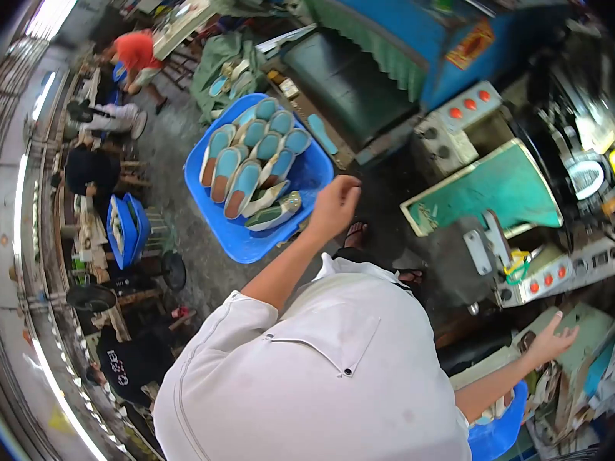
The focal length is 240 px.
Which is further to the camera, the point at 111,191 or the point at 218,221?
the point at 111,191

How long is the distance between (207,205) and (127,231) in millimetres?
1226

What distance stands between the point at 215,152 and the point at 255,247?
42.7 cm

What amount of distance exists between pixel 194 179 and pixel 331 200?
0.726 meters

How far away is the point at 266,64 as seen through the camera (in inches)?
35.87

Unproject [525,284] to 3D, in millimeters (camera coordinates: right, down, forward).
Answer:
(675, 163, 479)

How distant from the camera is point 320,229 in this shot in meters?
0.452

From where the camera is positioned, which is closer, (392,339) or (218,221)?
(392,339)

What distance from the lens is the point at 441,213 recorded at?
69.3cm

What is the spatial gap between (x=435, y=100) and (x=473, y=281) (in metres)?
0.545

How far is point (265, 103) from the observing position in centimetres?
75.7

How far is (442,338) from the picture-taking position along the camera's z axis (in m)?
1.157

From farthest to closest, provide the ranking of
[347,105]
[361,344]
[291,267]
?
1. [347,105]
2. [291,267]
3. [361,344]

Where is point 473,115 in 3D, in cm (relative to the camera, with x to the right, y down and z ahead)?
(48.2, -33.8, 49.9)

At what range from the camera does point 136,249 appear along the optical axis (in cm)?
160.2

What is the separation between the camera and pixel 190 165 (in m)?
0.937

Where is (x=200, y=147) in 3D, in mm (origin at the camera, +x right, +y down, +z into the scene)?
(-470, -364, 915)

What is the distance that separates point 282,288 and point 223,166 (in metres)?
0.615

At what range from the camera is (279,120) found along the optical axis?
773mm

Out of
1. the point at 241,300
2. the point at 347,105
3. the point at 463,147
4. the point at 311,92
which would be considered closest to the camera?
the point at 241,300

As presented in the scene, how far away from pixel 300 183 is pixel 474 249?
692mm

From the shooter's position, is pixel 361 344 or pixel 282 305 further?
pixel 282 305

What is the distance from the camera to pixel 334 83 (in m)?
0.786
